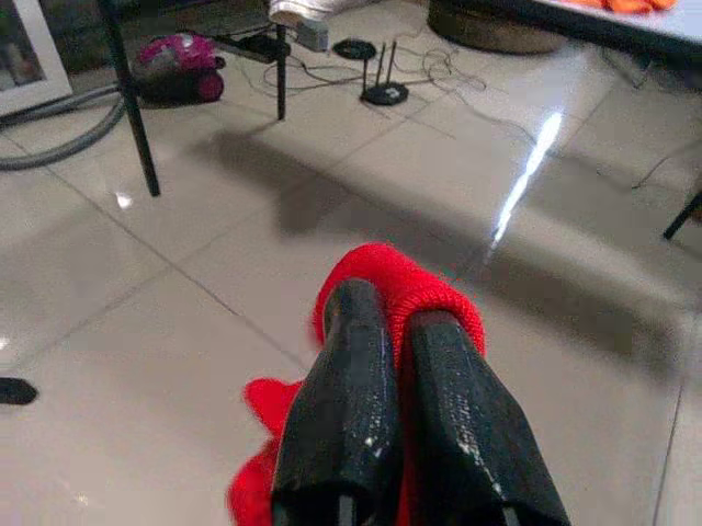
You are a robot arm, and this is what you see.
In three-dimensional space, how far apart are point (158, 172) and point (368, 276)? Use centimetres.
118.0 cm
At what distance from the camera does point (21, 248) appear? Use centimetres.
92.9 cm
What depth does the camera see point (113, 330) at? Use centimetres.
84.1 cm
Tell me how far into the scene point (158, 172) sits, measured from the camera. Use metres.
1.137 m
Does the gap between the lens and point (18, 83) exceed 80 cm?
yep
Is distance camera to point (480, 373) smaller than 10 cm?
yep
